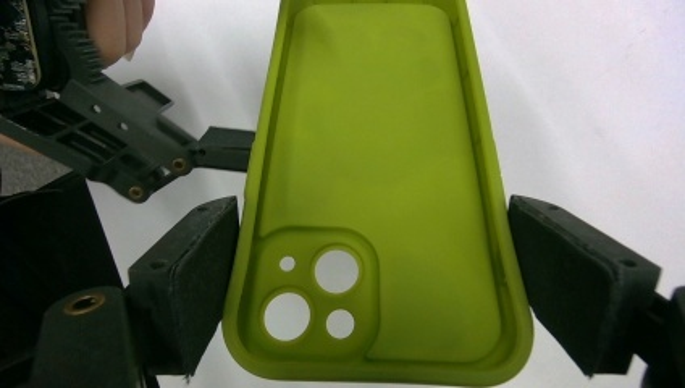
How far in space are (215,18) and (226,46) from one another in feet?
0.088

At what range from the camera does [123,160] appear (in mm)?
140

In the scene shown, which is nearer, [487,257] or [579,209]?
[487,257]

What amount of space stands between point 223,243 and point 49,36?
10.4 cm

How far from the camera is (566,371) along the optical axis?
0.222 m

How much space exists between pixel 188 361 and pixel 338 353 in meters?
0.034

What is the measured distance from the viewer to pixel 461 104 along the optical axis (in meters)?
0.120

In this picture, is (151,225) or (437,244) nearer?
(437,244)

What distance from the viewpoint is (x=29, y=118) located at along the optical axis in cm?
12.9

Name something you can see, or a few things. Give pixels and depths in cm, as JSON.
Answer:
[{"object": "case", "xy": [380, 162], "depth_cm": 10.5}]

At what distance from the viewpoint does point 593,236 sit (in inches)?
2.81

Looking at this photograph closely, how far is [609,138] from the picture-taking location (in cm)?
25.2

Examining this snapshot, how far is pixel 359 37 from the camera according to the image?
13.9cm

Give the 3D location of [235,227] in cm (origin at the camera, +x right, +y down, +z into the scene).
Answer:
(-2.7, 0.8, 9.0)

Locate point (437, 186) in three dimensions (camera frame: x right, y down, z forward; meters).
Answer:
(0.028, -0.002, 0.101)

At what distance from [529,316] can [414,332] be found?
0.027 m

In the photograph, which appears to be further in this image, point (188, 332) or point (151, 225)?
point (151, 225)

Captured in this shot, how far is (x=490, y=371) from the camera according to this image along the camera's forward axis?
0.078 meters
